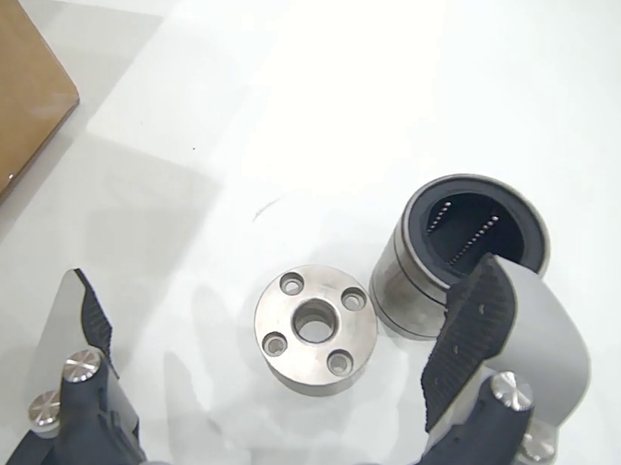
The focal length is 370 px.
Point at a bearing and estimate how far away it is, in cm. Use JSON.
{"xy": [411, 284], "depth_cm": 13.5}
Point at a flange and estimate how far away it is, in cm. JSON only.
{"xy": [328, 343], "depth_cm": 16.0}
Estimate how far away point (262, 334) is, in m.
0.164
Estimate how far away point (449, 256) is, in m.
0.165
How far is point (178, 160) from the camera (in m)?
0.239
